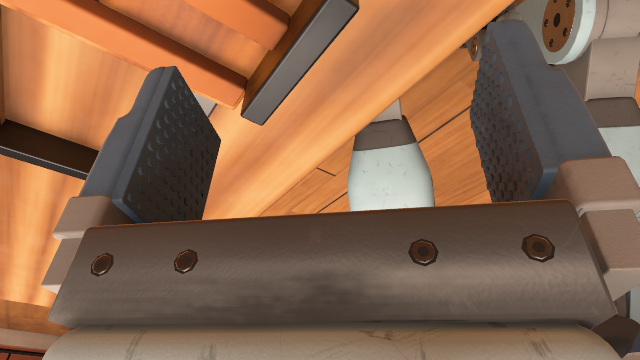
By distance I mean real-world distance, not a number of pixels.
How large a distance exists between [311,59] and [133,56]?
0.099m

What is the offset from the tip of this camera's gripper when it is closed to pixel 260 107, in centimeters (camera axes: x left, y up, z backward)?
(3.6, 0.9, -7.5)

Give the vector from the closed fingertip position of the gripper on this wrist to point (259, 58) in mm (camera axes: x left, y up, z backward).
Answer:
(38, 39, -85)

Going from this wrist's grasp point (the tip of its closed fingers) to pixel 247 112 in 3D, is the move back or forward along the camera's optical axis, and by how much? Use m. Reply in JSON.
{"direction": "forward", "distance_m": 0.079}

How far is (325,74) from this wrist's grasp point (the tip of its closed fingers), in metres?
0.171

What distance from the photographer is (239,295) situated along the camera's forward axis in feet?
0.210

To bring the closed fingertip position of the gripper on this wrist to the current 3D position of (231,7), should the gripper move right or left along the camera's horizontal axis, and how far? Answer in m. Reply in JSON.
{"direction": "left", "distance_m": 0.045}

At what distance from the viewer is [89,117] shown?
340 mm

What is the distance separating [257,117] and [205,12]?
5.8 centimetres

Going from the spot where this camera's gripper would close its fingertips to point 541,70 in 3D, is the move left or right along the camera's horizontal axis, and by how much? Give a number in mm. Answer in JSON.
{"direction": "right", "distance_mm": 50}

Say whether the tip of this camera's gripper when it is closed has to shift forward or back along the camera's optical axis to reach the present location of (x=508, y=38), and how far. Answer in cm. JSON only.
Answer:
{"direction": "back", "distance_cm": 2.9}

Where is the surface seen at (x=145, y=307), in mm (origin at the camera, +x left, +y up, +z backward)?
(31, -23, -66)

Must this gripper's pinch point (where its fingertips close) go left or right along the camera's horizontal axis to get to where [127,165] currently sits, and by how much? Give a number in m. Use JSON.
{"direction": "left", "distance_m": 0.054}

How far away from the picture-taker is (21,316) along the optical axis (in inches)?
165.83

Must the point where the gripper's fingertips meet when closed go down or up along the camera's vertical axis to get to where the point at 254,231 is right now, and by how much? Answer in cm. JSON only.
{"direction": "down", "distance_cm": 4.0}

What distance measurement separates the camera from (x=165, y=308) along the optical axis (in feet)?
0.214

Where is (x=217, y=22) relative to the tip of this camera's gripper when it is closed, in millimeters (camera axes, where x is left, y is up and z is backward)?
(57, 52, -67)

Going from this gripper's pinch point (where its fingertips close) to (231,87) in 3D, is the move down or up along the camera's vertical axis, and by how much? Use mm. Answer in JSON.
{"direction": "up", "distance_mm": 23}

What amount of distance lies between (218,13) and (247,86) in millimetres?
48

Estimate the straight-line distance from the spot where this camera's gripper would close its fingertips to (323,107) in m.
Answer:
0.195
